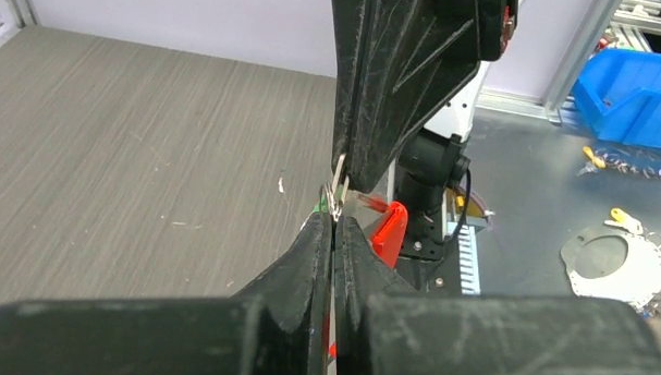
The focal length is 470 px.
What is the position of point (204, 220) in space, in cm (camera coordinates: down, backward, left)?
(4.3, -62.6, 16.6)

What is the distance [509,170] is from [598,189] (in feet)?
0.47

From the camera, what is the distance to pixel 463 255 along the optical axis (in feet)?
2.06

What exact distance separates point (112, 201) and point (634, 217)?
0.76m

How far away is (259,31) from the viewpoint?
85.4 cm

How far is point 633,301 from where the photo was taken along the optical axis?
1.974 ft

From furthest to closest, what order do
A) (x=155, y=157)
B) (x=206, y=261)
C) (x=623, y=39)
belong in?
(x=623, y=39), (x=155, y=157), (x=206, y=261)

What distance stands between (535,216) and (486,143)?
0.520 ft

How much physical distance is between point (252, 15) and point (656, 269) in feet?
2.46

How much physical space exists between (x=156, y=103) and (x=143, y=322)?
2.628 ft

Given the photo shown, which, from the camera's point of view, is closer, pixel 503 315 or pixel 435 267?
pixel 503 315

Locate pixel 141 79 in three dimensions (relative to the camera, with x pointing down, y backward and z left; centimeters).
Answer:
(-18.9, -81.2, 32.9)

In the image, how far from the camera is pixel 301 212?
654 mm

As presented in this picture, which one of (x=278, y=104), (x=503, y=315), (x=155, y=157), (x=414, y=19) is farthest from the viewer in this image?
(x=278, y=104)

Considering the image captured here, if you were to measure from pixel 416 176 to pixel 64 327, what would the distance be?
23.40 inches

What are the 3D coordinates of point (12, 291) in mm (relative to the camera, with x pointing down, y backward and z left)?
(116, -535, 357)

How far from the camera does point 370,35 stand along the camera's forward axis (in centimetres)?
15.6

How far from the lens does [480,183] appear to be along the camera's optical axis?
2.379 feet

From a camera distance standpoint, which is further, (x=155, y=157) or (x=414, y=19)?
(x=155, y=157)

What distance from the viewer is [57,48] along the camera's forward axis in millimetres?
844

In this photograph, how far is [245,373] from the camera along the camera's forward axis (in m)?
0.04

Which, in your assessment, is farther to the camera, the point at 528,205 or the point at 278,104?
the point at 278,104

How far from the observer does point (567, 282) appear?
2.025 ft
